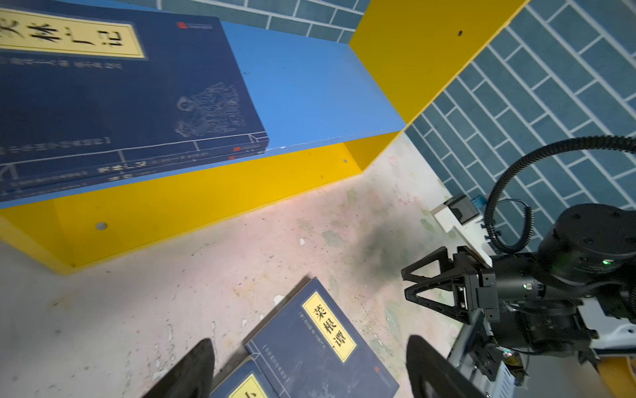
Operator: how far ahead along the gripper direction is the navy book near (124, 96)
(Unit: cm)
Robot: 12.5 centimetres
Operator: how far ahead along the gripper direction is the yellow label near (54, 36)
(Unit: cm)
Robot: 13.0 centimetres
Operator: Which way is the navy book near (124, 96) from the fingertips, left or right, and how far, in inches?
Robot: Left by 5.3 inches
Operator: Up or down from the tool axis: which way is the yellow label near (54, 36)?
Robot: Up
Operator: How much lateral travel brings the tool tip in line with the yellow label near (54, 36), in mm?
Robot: Left by 172 millimetres
